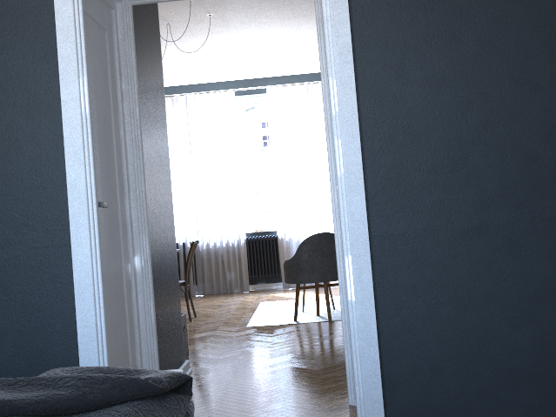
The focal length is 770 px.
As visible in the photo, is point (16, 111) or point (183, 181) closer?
point (16, 111)

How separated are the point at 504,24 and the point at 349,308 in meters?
1.26

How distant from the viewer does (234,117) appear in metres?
10.6

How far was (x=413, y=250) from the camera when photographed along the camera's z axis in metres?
3.03

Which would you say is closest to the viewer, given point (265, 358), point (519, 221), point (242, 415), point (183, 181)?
point (519, 221)

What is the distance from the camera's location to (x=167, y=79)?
34.7 feet

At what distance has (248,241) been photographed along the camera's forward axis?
34.8ft

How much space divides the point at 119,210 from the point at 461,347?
5.85 ft

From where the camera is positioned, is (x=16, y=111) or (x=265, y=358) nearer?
(x=16, y=111)

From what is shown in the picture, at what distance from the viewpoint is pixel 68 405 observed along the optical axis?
1591 mm

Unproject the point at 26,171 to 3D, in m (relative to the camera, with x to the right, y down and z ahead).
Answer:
(-1.02, -0.15, 3.10)

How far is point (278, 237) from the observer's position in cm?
1056

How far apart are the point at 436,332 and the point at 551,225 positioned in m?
0.61

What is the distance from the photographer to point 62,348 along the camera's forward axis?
3.09 m

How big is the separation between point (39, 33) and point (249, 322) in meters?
4.71

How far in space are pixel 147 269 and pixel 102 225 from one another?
1.89ft

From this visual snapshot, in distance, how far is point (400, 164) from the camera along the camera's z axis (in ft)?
9.94

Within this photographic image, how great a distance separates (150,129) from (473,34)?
2.22 meters

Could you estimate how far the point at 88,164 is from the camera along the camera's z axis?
3.07 meters

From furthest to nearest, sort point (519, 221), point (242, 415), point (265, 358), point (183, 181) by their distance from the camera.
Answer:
1. point (183, 181)
2. point (265, 358)
3. point (242, 415)
4. point (519, 221)

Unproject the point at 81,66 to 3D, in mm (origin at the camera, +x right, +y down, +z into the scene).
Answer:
(-793, -571, 3076)

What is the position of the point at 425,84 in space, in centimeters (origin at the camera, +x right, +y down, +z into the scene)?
(58, -49, 303)
